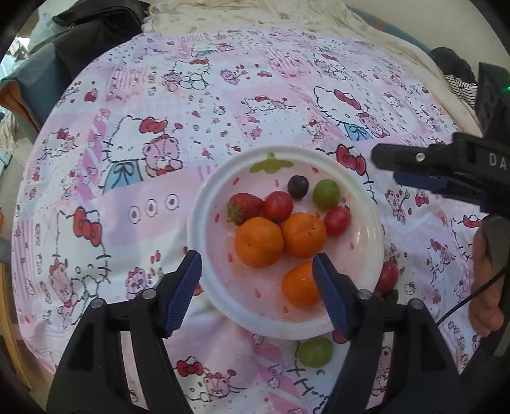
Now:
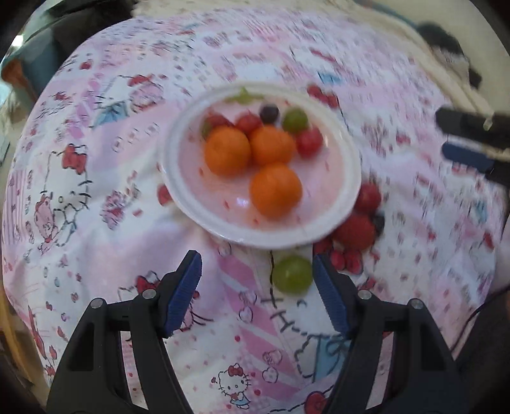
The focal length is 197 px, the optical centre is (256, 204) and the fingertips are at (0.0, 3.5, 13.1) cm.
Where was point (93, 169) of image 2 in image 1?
[111, 243]
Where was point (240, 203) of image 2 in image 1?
[270, 291]
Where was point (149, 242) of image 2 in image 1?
[184, 332]
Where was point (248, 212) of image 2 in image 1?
[278, 300]
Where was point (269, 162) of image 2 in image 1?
[302, 255]
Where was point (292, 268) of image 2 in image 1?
[314, 346]
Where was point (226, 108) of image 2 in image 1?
[253, 177]
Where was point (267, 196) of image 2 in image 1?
[298, 292]
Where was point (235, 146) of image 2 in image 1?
[268, 242]
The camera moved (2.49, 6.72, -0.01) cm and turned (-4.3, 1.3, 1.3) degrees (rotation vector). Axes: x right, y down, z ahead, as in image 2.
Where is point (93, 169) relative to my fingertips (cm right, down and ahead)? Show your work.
Match in image 1: (111, 243)
Lens distortion: too large to triangulate
Estimated depth ≈ 15.3 cm
Right of the camera ≈ -17.2 cm
Down from the camera ≈ -3.7 cm
Offset = (right, down, depth) - fingertips = (-17.2, -3.7, 15.3) - (0.0, 3.5, 13.1) = (-17.2, -7.2, 2.2) cm
Between the fingers? no
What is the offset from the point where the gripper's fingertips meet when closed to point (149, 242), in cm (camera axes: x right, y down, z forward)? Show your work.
Match in image 1: (184, 332)
Lens distortion: too large to triangulate
Estimated depth ≈ 13.7 cm
Right of the camera ≈ -8.5 cm
Down from the camera ≈ 3.0 cm
Offset = (right, down, depth) - fingertips = (-8.5, 3.0, 13.7) - (0.0, 3.5, 13.1) = (-8.5, -0.5, 0.6) cm
Between the fingers? no
